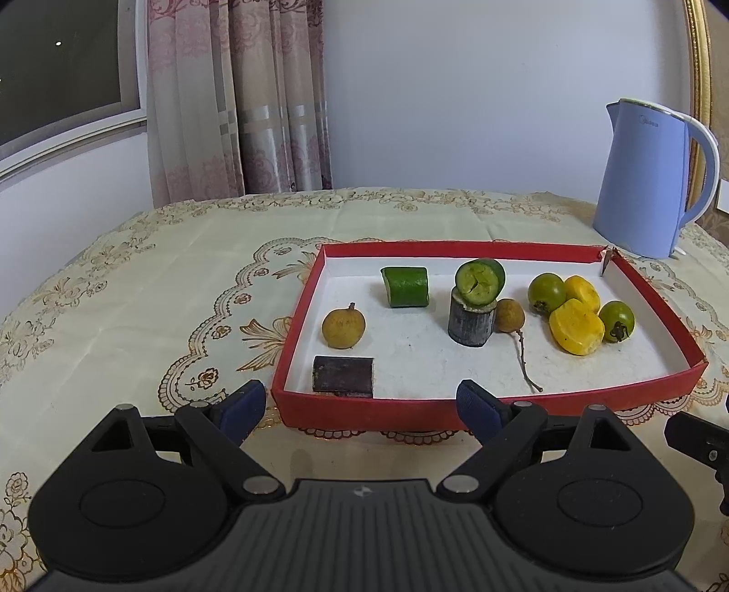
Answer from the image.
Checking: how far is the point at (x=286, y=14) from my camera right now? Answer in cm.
75.9
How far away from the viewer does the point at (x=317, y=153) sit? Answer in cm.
109.6
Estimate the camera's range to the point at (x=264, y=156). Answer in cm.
85.4
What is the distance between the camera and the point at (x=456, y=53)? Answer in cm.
89.7
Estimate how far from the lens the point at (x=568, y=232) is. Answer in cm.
43.2
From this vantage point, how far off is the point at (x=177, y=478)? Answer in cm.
5.8
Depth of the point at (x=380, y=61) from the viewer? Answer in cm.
100.3
